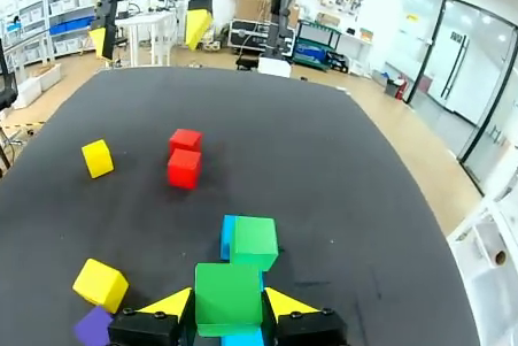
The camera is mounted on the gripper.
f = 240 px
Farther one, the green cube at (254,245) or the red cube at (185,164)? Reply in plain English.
I'd go with the red cube.
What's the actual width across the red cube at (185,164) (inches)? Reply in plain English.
1.4 inches
